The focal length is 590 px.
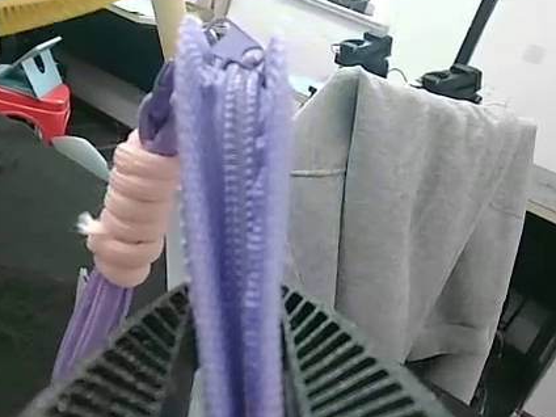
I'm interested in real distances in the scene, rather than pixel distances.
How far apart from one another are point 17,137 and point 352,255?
46.6 cm

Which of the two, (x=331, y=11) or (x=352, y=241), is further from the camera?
(x=331, y=11)

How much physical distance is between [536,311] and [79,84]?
2.083 m

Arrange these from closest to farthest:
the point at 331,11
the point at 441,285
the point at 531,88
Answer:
the point at 441,285
the point at 531,88
the point at 331,11

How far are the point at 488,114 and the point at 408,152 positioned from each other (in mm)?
130

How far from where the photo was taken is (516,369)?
1622 millimetres

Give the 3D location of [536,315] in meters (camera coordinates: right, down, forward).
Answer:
(0.689, 0.283, 1.595)

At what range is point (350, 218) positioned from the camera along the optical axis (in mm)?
619

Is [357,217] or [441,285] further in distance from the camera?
[441,285]

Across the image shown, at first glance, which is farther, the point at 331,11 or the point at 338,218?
the point at 331,11

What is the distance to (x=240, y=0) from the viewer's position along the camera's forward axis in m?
2.387

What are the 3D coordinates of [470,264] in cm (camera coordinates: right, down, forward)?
(24.3, 7.0, 75.5)

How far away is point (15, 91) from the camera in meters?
1.811

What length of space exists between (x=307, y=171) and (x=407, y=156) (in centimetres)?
10.4

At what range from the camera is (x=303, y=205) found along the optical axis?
24.27 inches

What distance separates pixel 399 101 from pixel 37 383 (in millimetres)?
406

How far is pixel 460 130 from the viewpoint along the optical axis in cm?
63.9

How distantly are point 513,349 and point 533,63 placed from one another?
2.594 feet

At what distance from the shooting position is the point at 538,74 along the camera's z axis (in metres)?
1.631

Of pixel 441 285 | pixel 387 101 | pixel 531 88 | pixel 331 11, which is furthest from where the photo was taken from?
pixel 331 11

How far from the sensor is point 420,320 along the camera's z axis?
732 millimetres

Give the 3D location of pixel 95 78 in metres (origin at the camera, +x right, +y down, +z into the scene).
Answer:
(-0.817, -0.583, 2.625)

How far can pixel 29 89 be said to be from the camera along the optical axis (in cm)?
182.9
